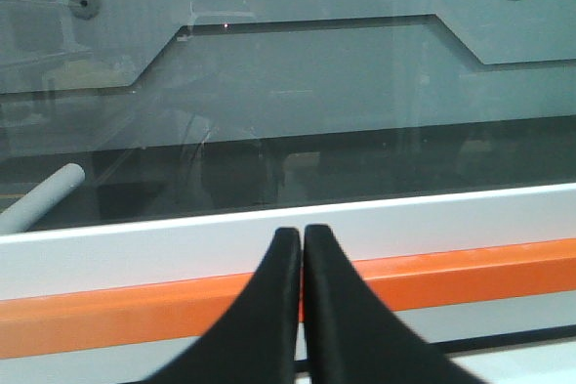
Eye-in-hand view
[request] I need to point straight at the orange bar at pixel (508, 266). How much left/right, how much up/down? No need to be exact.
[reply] 12 cm right and 11 cm down.
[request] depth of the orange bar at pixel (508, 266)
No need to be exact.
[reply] Depth: 29 cm.
